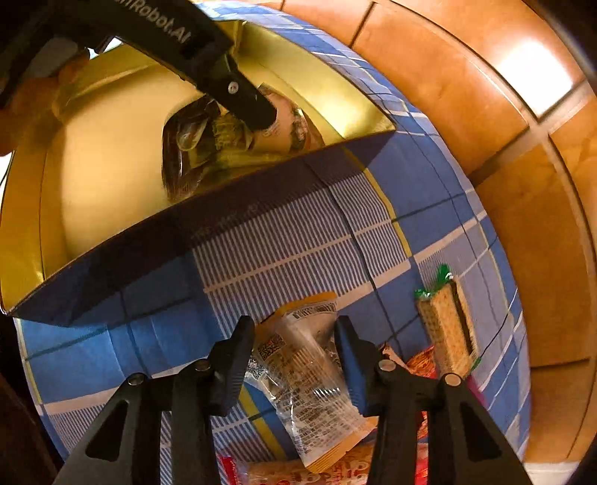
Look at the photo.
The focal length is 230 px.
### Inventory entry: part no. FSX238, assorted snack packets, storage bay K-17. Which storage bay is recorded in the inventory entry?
Bay K-17

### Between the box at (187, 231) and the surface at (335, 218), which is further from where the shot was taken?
surface at (335, 218)

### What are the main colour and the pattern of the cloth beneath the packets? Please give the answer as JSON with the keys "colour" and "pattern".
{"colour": "blue", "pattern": "checked"}

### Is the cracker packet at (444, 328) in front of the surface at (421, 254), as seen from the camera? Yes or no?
yes

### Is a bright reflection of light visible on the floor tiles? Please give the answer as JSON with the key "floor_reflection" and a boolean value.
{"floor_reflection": true}

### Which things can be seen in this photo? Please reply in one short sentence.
The photo shows black gripper jaws, a box with a gold interior, several wrapped snack packets, a blue checked cloth and a tiled floor.

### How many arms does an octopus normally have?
An octopus normally has eight arms.

